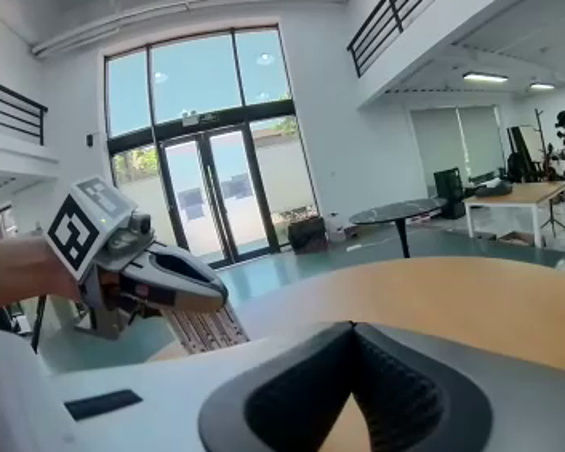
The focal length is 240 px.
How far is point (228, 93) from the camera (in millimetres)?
3877

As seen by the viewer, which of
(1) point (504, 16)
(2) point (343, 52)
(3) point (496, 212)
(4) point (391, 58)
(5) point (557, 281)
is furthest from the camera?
(2) point (343, 52)

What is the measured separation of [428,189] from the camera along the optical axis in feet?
13.487

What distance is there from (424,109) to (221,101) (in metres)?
3.857

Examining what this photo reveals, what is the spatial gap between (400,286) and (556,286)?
32.6cm

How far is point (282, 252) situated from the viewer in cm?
409.1

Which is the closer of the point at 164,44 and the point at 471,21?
the point at 471,21

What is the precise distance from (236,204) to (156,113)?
2053 millimetres

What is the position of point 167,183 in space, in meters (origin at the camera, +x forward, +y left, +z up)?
(3.967, 1.896, 0.656)

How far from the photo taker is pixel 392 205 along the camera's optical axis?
1.850 m

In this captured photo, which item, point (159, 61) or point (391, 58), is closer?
point (391, 58)

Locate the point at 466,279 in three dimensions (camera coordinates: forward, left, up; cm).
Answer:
(40.4, -37.6, -12.3)

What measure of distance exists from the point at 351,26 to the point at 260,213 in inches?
149.28

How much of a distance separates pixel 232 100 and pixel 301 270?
2991 mm

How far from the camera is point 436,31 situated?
1656mm

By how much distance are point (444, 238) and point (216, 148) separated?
3.734 metres

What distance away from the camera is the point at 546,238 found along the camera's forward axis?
5.638ft

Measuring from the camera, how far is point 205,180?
157.79 inches

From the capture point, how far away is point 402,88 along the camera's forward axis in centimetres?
362.2

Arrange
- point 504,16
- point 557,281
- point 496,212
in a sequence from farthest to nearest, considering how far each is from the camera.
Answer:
point 496,212
point 504,16
point 557,281

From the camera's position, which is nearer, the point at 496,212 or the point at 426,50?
the point at 426,50

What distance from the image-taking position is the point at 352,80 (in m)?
3.754

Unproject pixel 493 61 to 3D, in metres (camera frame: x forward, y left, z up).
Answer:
(2.175, -2.945, 2.479)
